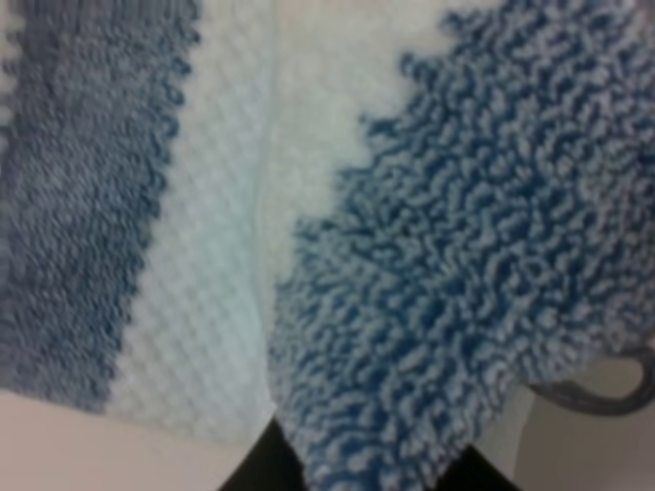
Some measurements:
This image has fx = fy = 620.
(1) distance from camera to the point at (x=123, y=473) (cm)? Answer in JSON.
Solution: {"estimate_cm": 23.0}
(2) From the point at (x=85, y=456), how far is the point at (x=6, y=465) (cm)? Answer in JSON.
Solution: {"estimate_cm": 3.0}
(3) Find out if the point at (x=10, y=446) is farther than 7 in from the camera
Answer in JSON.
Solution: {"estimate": true}
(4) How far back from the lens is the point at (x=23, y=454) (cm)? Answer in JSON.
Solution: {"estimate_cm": 23.0}
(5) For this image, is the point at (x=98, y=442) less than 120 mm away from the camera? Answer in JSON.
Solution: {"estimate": false}
